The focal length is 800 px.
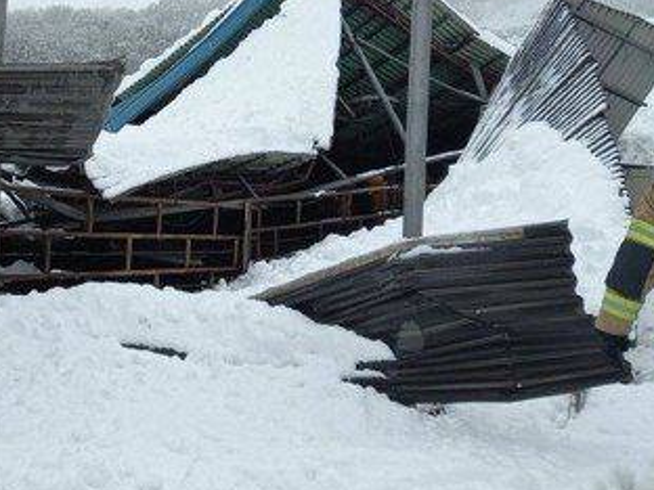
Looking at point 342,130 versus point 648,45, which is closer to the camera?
point 648,45

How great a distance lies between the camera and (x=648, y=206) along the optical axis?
12.5ft

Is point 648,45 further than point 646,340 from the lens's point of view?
Yes

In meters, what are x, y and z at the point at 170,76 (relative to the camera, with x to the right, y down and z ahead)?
(-2.76, -3.00, 13.86)

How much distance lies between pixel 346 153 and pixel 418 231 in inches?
518

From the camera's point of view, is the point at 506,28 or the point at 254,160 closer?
the point at 254,160

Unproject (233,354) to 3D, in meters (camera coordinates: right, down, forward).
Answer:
(-0.61, 0.71, 5.22)

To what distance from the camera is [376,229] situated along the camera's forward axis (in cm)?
1206

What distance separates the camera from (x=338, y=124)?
17.9 m

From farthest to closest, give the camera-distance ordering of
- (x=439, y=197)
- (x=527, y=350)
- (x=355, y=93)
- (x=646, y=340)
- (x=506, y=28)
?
1. (x=506, y=28)
2. (x=355, y=93)
3. (x=439, y=197)
4. (x=646, y=340)
5. (x=527, y=350)

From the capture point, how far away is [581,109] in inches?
409

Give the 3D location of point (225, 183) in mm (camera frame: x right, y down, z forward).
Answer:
(-1551, -944, 12158)

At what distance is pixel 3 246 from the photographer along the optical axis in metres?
10.5

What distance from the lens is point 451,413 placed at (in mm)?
5016

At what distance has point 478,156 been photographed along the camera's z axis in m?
12.1

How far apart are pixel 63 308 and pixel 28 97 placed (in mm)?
1857

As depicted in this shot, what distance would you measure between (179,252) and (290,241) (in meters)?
2.39

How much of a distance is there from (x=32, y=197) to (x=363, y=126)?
9905 millimetres

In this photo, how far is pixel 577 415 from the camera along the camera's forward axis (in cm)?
566

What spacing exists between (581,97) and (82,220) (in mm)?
6639

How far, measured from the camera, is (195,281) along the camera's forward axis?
39.9 feet

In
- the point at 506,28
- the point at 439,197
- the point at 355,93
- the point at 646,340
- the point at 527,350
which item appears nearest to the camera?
the point at 527,350

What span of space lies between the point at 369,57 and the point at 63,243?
868 centimetres
